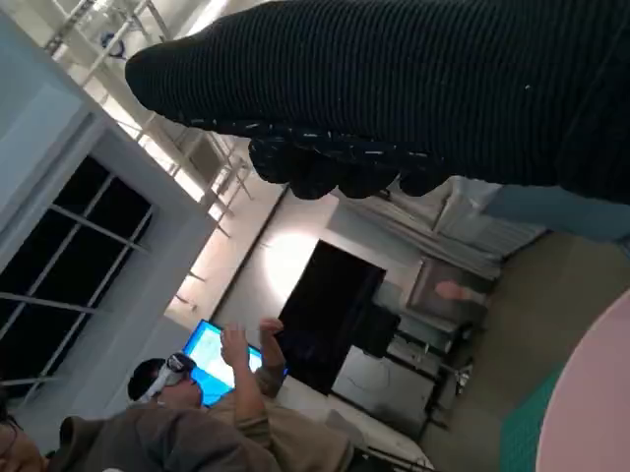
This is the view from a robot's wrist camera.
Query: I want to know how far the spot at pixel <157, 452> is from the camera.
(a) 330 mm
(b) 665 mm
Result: b
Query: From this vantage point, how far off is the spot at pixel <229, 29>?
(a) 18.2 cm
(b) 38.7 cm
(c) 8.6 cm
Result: c
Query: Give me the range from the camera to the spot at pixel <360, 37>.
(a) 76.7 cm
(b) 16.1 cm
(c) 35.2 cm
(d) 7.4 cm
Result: d
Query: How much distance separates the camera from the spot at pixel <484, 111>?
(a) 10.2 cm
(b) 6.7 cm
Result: b
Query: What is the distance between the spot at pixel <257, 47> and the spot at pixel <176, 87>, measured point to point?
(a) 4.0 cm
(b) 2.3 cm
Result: b
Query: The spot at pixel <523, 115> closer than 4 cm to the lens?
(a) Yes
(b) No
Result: b
